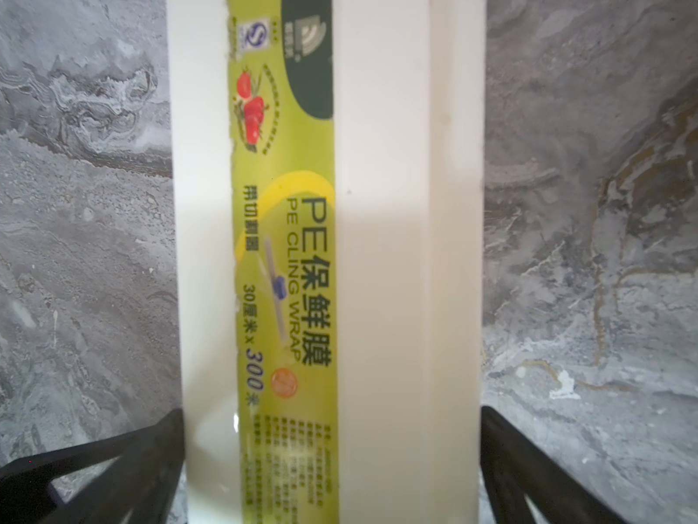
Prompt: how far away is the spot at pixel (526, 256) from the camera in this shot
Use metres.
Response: It's roughly 0.147 meters from the lens.

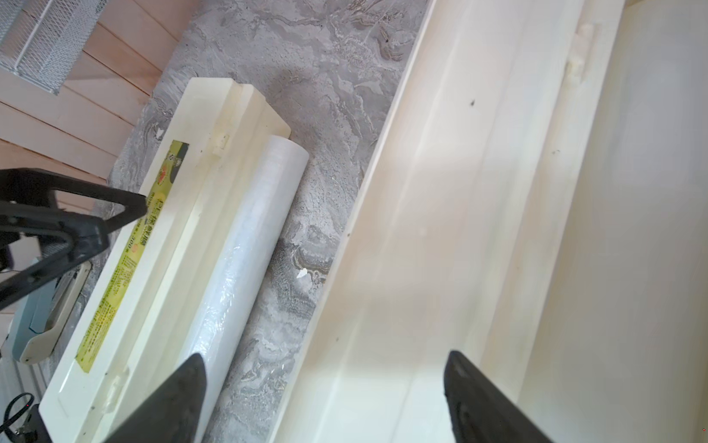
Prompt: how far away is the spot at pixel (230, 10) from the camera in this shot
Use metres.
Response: It's roughly 0.478 meters from the lens.

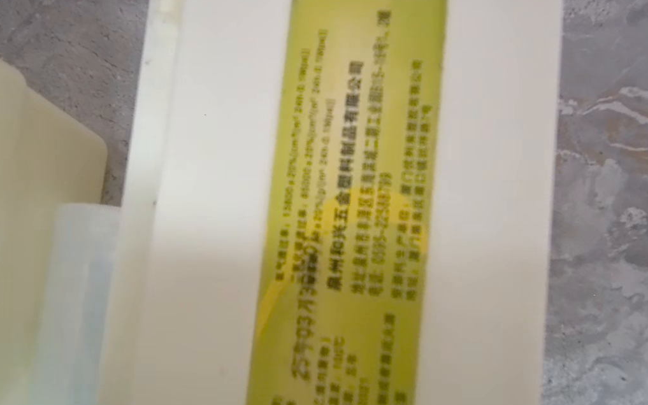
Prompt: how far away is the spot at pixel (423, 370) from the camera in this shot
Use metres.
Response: It's roughly 0.076 meters from the lens.

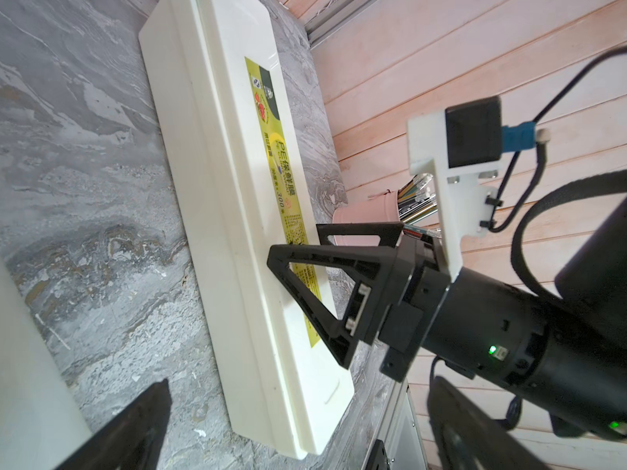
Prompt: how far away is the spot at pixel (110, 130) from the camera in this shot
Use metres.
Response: It's roughly 0.185 meters from the lens.

